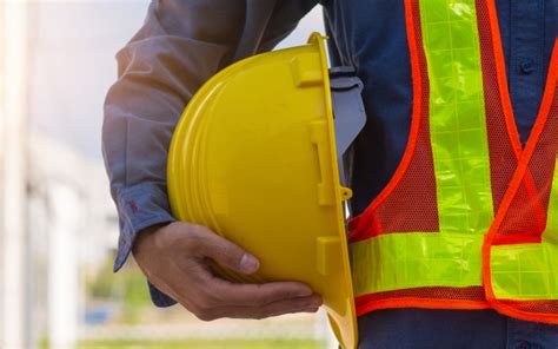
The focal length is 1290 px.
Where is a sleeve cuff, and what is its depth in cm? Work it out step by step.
Position in the image: (139, 215)
Endpoints: (114, 270), (155, 184)
Size in the image = sqrt((155 - 114)**2 + (270 - 184)**2) = 95 px
Actual size ~ 8.7 cm
Depth = focal length * actual size / size in the image = 1290 * 8.7 / 95 = 118.1 cm
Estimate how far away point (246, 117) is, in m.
1.13
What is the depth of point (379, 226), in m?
1.11
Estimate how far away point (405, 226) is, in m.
1.10
